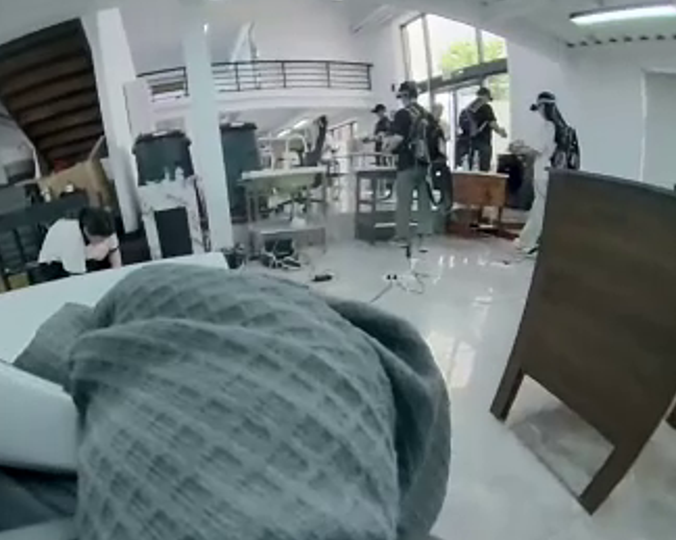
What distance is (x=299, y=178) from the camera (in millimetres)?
2821

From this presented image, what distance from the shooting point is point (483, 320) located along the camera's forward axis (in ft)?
5.507

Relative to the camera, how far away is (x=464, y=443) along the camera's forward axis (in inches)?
33.66

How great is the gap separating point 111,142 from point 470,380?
3.353 metres

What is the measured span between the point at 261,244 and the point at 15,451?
9.230ft

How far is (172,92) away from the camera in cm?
620.9

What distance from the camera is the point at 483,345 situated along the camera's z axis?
1.427 m

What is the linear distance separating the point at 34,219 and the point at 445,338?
9.624ft

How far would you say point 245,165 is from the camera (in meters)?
2.986

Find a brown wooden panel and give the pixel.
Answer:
(622, 309)

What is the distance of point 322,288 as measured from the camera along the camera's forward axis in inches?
80.36

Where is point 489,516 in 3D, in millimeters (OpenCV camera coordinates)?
(406, 541, 623)

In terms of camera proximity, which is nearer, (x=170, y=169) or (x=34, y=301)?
(x=34, y=301)

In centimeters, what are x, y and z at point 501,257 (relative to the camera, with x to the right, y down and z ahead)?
(148.4, -15.4, 297.7)

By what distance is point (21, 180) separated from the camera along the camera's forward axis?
7.262ft

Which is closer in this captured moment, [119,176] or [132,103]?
[119,176]

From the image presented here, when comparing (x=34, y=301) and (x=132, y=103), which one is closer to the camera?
(x=34, y=301)

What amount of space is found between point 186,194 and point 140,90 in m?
2.223
